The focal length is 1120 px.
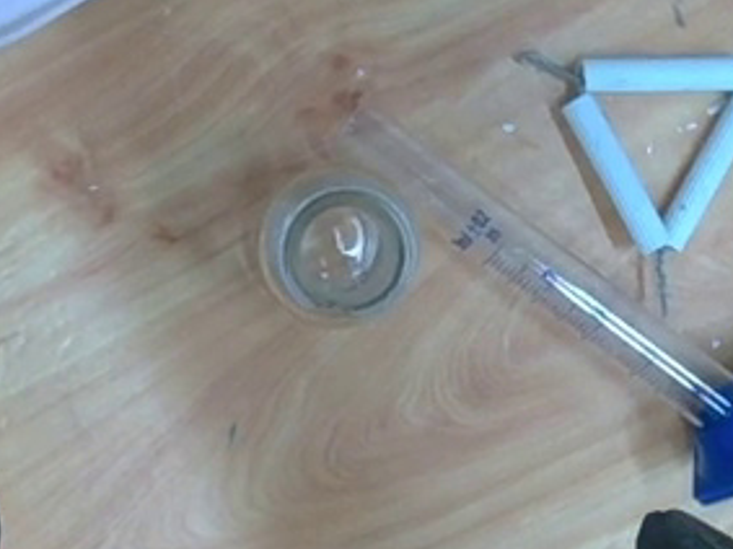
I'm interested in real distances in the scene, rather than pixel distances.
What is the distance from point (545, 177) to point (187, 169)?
0.116m

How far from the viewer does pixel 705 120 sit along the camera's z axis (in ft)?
1.239

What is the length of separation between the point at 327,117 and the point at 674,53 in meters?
0.115

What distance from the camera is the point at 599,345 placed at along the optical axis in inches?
14.97

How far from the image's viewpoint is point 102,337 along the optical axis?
0.362 m

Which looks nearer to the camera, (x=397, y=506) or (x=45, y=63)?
(x=45, y=63)

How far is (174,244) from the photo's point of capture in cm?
36.2

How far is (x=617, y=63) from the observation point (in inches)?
14.36

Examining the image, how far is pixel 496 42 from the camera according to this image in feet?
1.207

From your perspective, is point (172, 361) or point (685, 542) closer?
point (685, 542)

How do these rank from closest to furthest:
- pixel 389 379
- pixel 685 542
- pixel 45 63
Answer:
pixel 685 542 < pixel 45 63 < pixel 389 379

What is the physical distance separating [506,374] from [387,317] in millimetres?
45

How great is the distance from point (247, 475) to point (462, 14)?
0.165 meters

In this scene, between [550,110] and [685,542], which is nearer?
[685,542]

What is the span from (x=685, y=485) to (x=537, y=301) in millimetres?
85

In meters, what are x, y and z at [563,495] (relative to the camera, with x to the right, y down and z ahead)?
(0.068, 0.077, 0.385)

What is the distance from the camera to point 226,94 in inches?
14.14

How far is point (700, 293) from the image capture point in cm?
38.4

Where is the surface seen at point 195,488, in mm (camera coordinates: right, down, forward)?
(-58, 72, 370)

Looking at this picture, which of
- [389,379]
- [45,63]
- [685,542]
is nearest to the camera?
[685,542]

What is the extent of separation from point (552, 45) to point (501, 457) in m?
0.137

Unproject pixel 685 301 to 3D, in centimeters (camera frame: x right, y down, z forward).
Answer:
(10.7, 1.0, 38.3)

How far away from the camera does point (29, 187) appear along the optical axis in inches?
13.96
